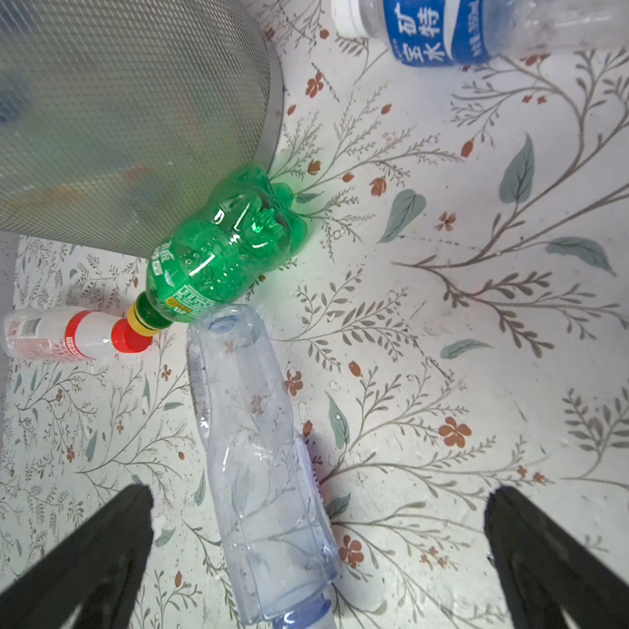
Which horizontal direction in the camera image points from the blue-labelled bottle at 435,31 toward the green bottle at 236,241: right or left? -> left
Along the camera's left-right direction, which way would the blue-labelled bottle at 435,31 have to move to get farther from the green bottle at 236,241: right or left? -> right
